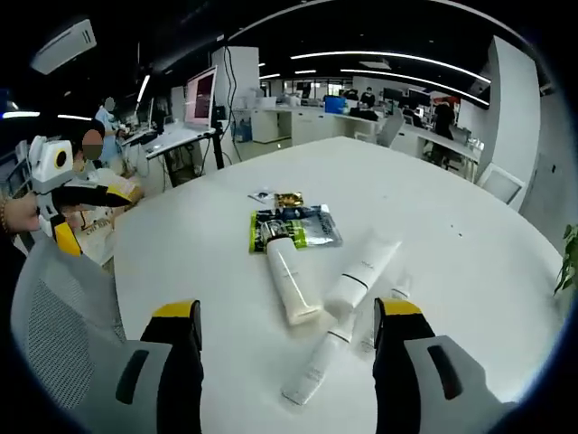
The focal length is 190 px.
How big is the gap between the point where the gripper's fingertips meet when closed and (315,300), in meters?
0.08

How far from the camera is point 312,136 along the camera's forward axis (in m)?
2.68

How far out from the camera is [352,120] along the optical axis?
2.38 meters

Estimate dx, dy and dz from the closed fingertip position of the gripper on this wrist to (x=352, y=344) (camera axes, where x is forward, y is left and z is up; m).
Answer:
(0.036, -0.060, -0.080)

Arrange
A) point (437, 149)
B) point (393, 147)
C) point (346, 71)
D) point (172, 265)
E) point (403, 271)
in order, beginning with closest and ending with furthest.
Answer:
point (403, 271) < point (172, 265) < point (393, 147) < point (437, 149) < point (346, 71)

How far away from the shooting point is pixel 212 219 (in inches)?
15.21

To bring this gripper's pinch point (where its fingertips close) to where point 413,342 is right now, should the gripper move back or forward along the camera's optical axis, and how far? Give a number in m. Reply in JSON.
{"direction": "back", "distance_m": 0.072}

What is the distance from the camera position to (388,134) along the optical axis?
1672 millimetres

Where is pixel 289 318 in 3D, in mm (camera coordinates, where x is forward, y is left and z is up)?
(191, -3, -112)

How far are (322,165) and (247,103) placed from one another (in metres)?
3.81

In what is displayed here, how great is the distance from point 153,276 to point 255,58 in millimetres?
5276

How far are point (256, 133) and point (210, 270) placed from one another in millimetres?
3800

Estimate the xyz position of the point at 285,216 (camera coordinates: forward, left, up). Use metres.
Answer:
(0.383, 0.001, 0.002)

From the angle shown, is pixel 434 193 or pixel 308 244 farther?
pixel 434 193

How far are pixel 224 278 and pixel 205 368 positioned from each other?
0.457ft

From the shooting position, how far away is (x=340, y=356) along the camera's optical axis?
0.15 metres

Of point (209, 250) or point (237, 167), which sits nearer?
point (209, 250)

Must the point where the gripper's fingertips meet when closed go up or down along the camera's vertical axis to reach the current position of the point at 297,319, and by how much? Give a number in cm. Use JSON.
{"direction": "down", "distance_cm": 5.7}

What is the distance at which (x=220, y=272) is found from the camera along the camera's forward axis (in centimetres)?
27.3

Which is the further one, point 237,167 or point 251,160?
point 251,160

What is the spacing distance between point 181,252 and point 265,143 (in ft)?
12.07

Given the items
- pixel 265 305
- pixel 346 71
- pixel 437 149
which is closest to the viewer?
pixel 265 305

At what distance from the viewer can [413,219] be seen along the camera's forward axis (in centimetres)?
36.9

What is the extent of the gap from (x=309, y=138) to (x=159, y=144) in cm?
250.0

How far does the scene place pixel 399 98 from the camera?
3848mm

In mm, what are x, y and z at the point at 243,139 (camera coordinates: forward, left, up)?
(3804, 924, 1678)

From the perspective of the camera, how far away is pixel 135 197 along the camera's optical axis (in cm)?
71.3
